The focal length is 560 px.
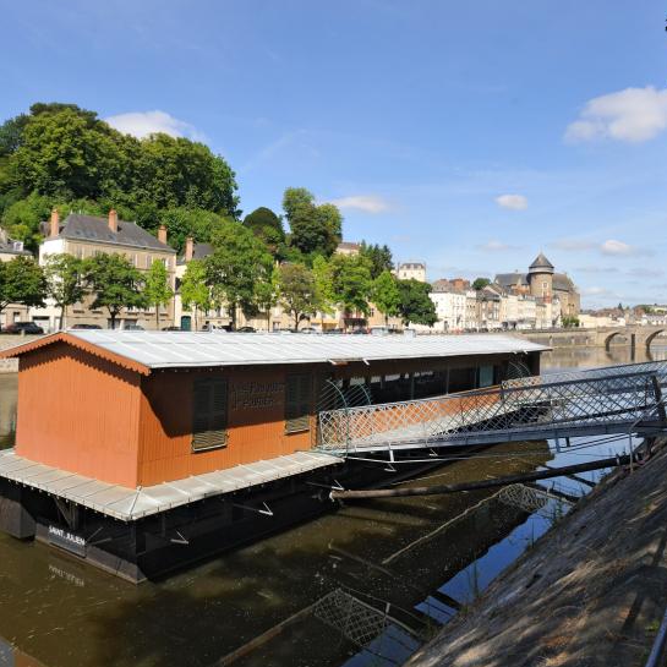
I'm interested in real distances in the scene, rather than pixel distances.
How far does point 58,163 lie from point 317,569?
254 feet

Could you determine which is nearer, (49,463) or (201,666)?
(201,666)

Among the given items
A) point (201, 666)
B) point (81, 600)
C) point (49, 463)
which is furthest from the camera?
point (49, 463)

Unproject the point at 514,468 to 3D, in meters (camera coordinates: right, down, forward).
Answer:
(7.67, 5.70, 23.92)

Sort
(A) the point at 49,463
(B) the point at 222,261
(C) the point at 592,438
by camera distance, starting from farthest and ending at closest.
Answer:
(B) the point at 222,261 > (C) the point at 592,438 > (A) the point at 49,463

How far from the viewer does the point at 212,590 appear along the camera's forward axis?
1208 cm

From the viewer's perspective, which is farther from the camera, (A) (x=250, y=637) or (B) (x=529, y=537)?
(B) (x=529, y=537)

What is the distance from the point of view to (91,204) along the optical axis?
75.3 meters

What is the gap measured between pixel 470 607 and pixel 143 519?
22.8 feet

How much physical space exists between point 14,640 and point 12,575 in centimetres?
272

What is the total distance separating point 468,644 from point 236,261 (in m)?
55.8

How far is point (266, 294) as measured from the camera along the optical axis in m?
62.6

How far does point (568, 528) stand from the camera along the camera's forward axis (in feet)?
42.2

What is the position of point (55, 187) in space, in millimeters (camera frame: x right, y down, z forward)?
(-38003, -19924, 76265)

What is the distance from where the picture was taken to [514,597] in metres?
8.68

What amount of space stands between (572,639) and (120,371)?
1053 centimetres

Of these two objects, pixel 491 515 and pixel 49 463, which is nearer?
pixel 49 463

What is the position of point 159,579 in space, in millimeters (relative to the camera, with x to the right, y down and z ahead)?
(-3800, 5375, 12355)

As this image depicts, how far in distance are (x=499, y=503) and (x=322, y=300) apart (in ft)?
182

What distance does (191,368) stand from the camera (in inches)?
537

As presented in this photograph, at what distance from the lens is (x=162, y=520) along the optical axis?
12.5 metres

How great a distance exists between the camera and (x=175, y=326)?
72052 mm

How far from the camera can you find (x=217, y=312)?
6954 centimetres
